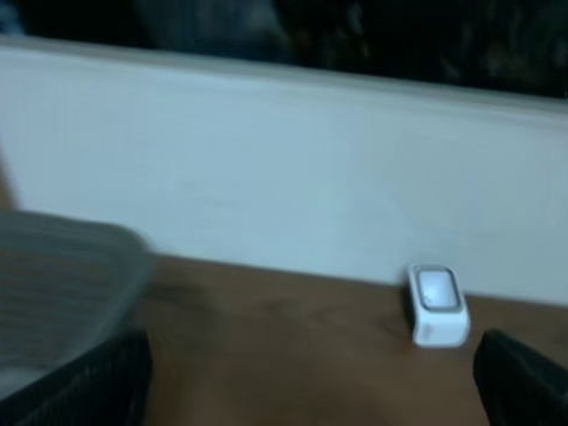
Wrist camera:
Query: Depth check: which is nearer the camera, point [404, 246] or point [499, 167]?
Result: point [499, 167]
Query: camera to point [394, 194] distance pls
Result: ~63.0 centimetres
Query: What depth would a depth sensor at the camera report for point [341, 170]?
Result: ~62.1 centimetres
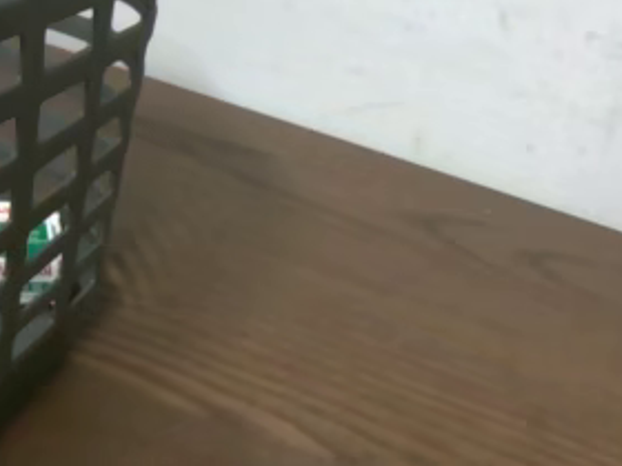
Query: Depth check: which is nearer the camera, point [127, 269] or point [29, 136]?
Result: point [29, 136]
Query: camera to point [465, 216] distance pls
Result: ~54.9 centimetres
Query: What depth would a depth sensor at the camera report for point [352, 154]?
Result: ~60.1 centimetres
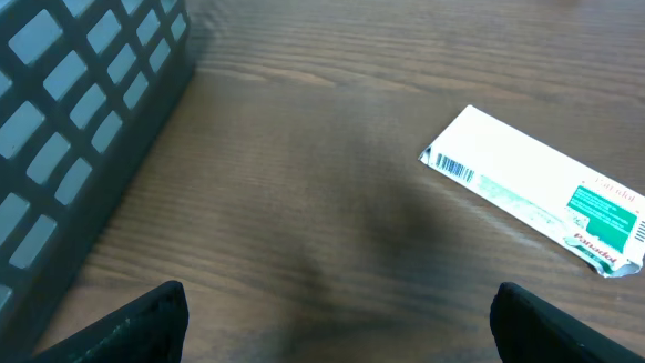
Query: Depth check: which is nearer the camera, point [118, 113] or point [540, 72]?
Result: point [118, 113]
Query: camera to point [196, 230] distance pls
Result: ~23.6 centimetres
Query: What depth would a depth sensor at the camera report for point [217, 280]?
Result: ~21.8 centimetres
